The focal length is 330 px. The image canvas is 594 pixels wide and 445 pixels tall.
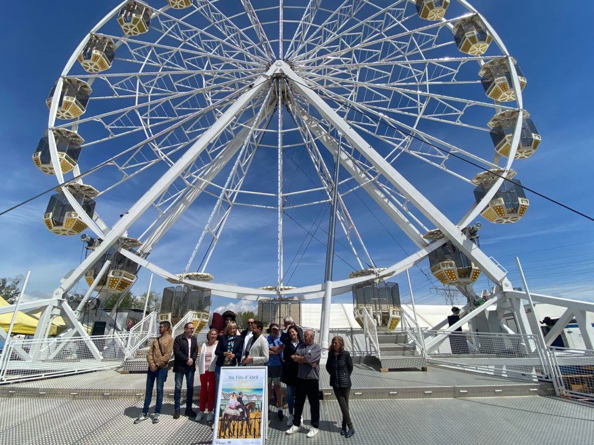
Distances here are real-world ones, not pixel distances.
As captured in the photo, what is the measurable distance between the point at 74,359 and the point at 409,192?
12.8 meters

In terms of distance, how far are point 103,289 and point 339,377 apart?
12.9m

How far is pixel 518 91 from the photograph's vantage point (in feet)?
48.4

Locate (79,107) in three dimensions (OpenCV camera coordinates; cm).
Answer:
(-1002, -533, 1512)

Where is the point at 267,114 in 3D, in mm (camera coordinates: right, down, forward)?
(-1633, -5916, 18022)

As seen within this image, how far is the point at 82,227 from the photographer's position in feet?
45.8

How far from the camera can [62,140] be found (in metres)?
14.6

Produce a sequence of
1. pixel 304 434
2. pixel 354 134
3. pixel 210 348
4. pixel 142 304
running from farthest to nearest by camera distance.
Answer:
pixel 142 304
pixel 354 134
pixel 210 348
pixel 304 434

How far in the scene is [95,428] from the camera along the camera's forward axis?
478 cm

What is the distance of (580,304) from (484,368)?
297 cm

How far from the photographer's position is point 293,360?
16.4ft

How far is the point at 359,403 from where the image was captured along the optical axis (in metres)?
6.06

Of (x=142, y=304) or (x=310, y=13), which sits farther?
(x=142, y=304)

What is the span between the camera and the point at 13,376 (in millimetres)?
7402

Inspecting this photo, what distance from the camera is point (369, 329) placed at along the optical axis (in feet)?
37.2

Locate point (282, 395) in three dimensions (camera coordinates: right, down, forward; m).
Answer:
(-0.24, 2.93, 5.64)

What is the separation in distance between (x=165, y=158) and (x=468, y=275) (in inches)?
570

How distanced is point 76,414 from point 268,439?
3.34 meters

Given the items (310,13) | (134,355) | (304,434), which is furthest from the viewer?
(310,13)

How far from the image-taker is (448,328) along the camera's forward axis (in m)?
12.0

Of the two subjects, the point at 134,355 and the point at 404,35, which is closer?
the point at 134,355

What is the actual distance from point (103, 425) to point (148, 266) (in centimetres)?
1086

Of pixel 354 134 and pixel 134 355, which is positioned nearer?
pixel 134 355
